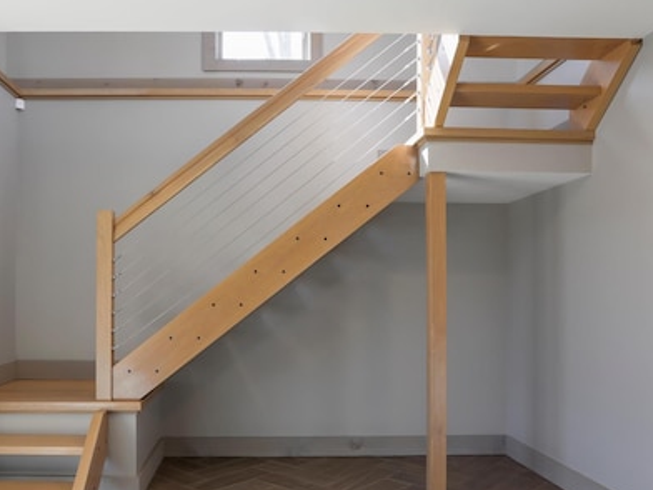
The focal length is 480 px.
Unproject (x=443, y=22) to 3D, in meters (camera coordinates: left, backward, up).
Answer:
(-0.51, -2.42, 0.99)

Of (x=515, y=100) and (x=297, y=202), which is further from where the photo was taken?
(x=297, y=202)

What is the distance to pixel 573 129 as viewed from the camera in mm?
3056

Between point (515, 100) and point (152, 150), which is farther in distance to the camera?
point (152, 150)

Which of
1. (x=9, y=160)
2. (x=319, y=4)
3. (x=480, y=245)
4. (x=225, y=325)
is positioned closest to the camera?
(x=319, y=4)

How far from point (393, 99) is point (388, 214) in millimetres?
898

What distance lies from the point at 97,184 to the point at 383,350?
2.47m

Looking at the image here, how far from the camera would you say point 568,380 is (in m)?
3.08

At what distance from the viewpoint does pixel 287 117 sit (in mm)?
3682

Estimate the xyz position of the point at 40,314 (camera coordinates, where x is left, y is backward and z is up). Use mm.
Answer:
(2122, -3293, -510)

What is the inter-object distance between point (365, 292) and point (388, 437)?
1092mm

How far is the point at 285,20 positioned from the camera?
2.29 meters

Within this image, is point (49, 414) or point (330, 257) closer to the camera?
point (49, 414)

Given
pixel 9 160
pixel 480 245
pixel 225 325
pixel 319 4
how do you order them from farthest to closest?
pixel 480 245
pixel 9 160
pixel 225 325
pixel 319 4

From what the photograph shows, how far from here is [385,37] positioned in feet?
13.1

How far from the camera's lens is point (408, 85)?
3.98 metres

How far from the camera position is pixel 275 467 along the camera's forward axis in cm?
315

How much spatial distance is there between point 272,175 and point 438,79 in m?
1.33

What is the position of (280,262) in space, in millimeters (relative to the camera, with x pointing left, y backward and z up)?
(273, -2748, -109)

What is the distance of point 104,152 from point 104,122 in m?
0.23

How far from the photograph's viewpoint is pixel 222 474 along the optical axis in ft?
9.72

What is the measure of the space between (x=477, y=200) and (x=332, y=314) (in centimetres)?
132

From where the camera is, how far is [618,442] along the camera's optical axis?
2650 millimetres
